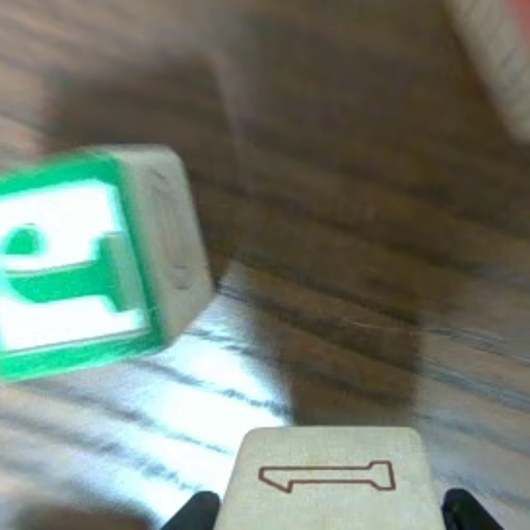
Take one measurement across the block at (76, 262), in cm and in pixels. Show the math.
Actual span ~ 3.0 cm
Edge pixels: (50, 164), (104, 362)
Apparent span = sqrt((104 - 50)**2 + (362 - 164)**2) = 205 px
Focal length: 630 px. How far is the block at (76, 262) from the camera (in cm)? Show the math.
Depth = focal length * actual span / apparent span = 630 * 3.0 / 205 = 9.2 cm
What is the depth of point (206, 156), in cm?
11.7
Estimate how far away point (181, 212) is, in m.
0.110
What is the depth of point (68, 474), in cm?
13.4
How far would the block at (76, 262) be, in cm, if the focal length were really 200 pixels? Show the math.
Depth = focal length * actual span / apparent span = 200 * 3.0 / 205 = 2.9 cm
